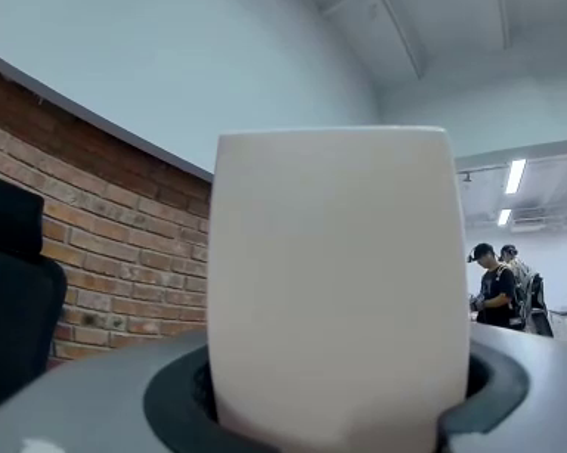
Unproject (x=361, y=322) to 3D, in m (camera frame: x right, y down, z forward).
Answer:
(0.022, 0.029, 0.061)

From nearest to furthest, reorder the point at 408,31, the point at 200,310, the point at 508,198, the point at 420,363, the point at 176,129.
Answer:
the point at 420,363
the point at 176,129
the point at 200,310
the point at 408,31
the point at 508,198

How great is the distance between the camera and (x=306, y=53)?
119.5cm

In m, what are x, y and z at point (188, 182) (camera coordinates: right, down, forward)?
(-0.383, -0.170, 0.885)

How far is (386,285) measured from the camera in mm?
60

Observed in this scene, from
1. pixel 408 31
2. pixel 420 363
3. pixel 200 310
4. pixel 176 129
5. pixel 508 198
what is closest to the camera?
pixel 420 363

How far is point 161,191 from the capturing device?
81.5 cm

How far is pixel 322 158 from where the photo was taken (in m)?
0.070

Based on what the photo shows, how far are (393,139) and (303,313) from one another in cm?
6.3

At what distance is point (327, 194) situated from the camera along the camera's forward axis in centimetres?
6.8

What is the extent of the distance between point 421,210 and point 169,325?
96.0cm

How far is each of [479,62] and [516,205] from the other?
15.283 ft

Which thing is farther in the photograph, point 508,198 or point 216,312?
point 508,198

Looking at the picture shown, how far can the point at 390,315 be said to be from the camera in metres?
0.059

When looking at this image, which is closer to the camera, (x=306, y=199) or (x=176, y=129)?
(x=306, y=199)

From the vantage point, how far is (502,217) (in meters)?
3.625

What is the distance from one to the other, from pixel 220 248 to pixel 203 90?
0.916 meters

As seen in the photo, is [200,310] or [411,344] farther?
[200,310]

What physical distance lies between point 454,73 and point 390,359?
8.289ft

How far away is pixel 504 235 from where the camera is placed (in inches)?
162.44

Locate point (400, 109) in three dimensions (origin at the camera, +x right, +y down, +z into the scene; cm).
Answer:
(111.4, -116.8, 180.7)

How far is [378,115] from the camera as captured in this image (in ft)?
6.469

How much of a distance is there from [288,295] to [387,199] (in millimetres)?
42
